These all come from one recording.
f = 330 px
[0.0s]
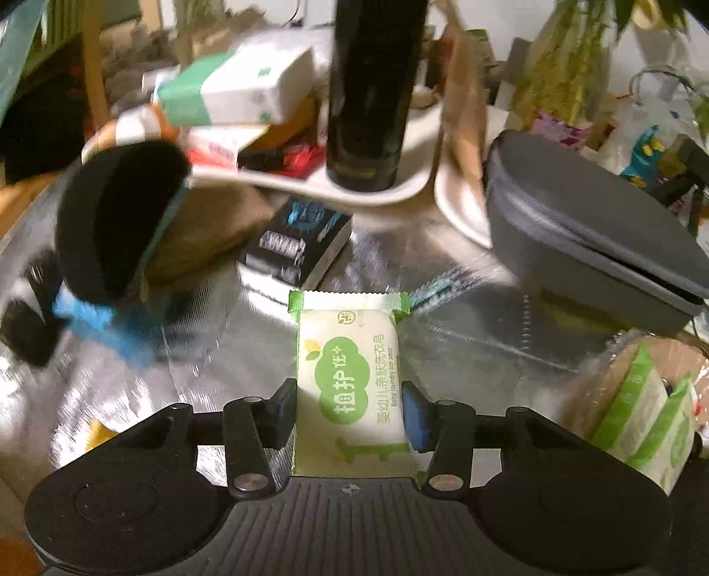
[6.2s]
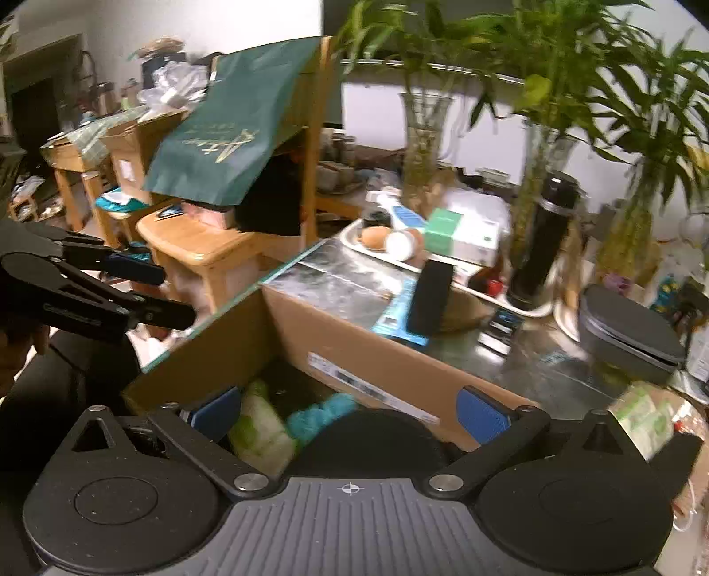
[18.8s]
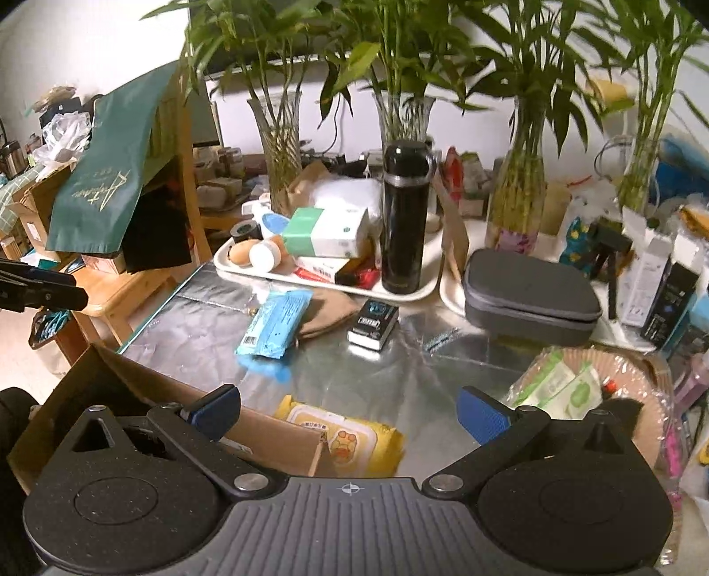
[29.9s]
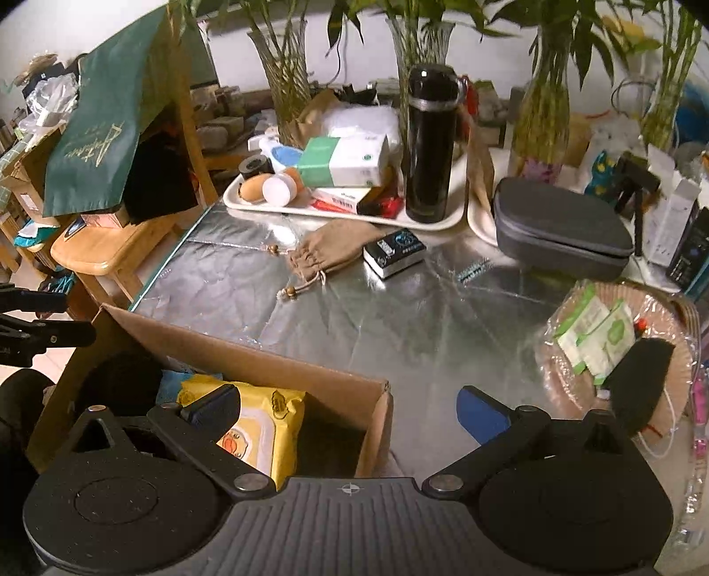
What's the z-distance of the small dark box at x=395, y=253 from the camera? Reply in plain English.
The distance between the lens and the small dark box at x=395, y=253 is 429 mm.
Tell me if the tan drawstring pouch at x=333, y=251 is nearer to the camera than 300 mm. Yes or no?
no
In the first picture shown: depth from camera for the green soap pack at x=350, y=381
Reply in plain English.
The green soap pack at x=350, y=381 appears at a camera distance of 134 mm.
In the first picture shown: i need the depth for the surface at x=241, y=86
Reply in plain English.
The surface at x=241, y=86 lies at roughly 220 mm from the camera.
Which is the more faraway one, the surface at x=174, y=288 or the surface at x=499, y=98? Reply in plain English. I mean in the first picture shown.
Between the surface at x=174, y=288 and the surface at x=499, y=98, the greater distance from the camera belongs to the surface at x=499, y=98.
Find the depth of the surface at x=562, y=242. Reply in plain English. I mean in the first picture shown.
The surface at x=562, y=242 is at a depth of 161 mm.
